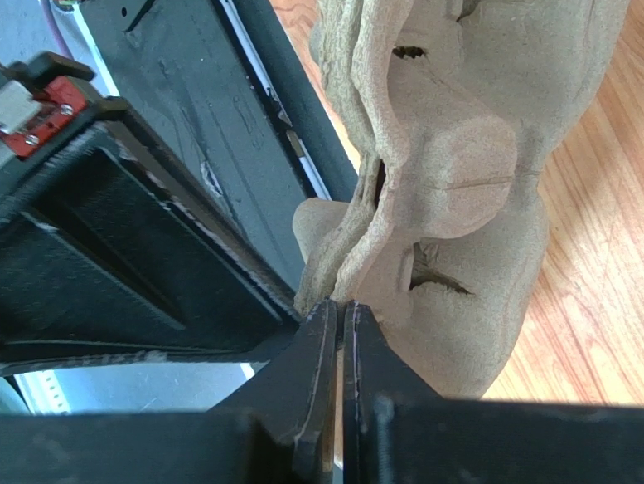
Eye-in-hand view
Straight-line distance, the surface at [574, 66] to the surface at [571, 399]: 0.16m.
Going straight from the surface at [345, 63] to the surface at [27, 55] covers 0.46m.
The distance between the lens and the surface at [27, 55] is 0.49m.
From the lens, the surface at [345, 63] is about 0.13m away.
